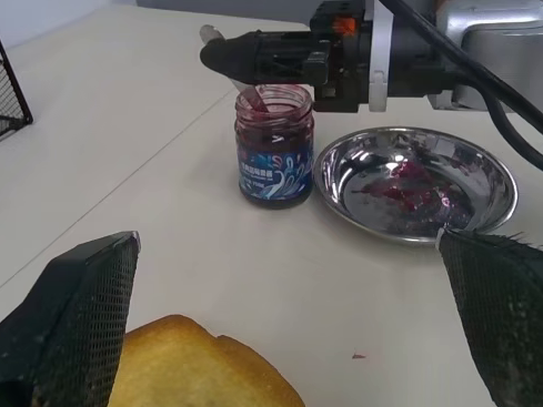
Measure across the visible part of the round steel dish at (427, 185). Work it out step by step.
Actual size ≈ 13.7 cm
Opposite edges: (315, 185), (516, 185)
Size in the image = 516 − 315 = 201 px
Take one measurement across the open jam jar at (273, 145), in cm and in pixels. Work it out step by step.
Actual size ≈ 5.4 cm
Opposite edges: (237, 145), (313, 145)
Size in the image = 313 − 237 = 76 px
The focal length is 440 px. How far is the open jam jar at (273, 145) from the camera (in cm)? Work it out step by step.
Distance from the camera = focal length × actual size ÷ size in the image = 440 × 5.4 ÷ 76 = 31.3 cm
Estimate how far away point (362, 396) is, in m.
0.22
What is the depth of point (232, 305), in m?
0.27
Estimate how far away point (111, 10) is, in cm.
79.5
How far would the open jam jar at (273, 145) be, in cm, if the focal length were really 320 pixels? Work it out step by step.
Distance from the camera = focal length × actual size ÷ size in the image = 320 × 5.4 ÷ 76 = 22.7 cm
